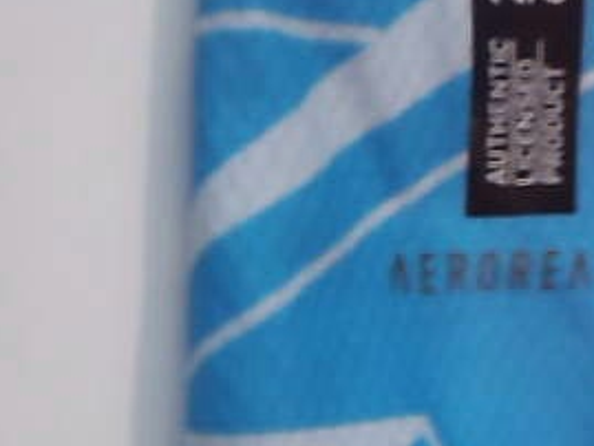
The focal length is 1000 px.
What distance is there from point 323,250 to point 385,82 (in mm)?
22

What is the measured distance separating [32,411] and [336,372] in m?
0.038

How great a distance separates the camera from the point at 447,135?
5.21 inches

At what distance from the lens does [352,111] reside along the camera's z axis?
12.7cm

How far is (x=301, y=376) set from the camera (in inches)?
4.88

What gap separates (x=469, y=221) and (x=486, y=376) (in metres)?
0.020

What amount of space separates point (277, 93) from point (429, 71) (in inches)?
0.81

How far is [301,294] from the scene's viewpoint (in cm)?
12.5

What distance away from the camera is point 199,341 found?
12.3cm

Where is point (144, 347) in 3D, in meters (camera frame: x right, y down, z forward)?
(-0.019, 0.016, 0.124)

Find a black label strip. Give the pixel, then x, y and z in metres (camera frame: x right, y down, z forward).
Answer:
[526,9], at (0.029, -0.027, 0.135)

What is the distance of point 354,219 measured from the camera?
0.418 feet

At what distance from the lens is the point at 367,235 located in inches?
5.05

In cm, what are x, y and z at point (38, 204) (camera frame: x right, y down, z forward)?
(-3.1, -0.2, 12.0)

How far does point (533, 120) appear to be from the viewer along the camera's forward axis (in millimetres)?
136
